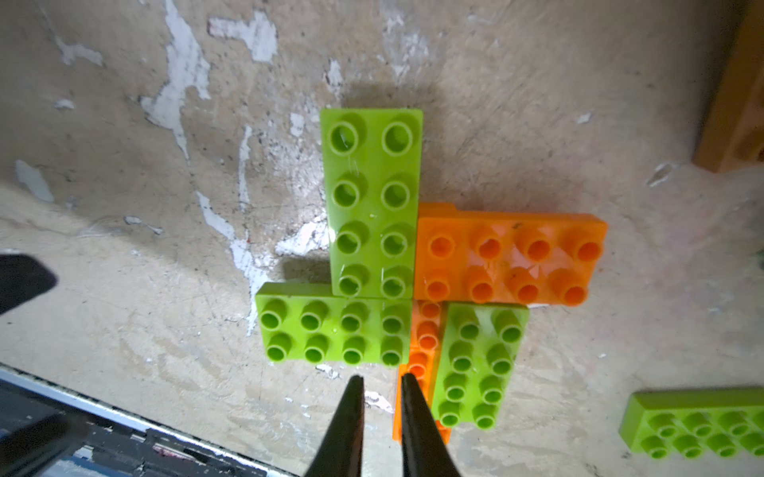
If x increases rightward in the image, is the image x of the loose green brick at (698, 421) minus the image x of the pinwheel at (413, 297) positive or negative?
A: negative B: positive
B

Suppose the pinwheel at (413, 297) is centered in the frame; which way should the camera turn to center the loose green brick at (698, 421) instead, left or right?
A: left B: right
B

